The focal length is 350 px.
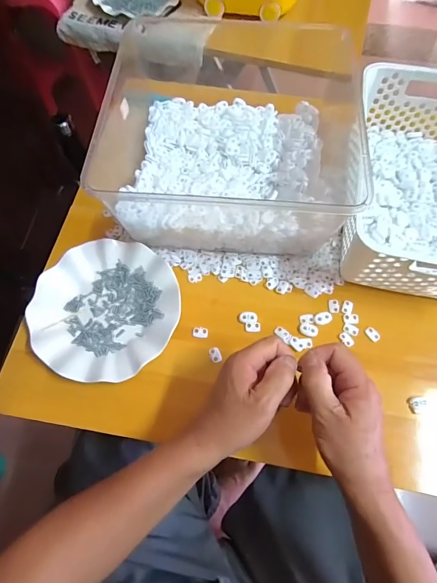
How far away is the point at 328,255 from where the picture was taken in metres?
0.477

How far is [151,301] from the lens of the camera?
0.446 m

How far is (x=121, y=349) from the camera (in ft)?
1.387

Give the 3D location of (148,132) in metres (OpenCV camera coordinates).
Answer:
(-0.103, -0.235, 0.514)

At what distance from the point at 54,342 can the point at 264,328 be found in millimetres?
259

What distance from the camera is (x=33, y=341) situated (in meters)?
0.413

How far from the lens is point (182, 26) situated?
0.677 meters

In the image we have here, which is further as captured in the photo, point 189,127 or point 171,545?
point 189,127

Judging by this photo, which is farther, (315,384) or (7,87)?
(7,87)

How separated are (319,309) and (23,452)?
756 mm

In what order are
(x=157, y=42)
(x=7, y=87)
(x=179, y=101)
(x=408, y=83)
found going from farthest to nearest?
1. (x=7, y=87)
2. (x=157, y=42)
3. (x=179, y=101)
4. (x=408, y=83)

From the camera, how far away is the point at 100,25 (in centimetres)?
69.3

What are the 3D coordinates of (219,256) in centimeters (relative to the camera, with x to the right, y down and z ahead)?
(0.2, -4.9, 47.9)

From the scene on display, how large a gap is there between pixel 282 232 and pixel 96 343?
26.5 cm

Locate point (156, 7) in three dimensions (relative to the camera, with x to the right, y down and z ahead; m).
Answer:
(-0.124, -0.563, 0.688)

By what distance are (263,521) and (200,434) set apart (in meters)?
0.239

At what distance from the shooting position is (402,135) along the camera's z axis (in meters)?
0.544

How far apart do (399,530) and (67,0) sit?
3.509 feet

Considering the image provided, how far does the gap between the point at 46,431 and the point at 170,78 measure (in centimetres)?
83.6

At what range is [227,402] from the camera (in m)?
0.308

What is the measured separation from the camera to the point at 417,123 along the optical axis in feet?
1.742

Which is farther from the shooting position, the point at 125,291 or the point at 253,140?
the point at 253,140

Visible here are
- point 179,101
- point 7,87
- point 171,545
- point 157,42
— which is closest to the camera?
point 171,545
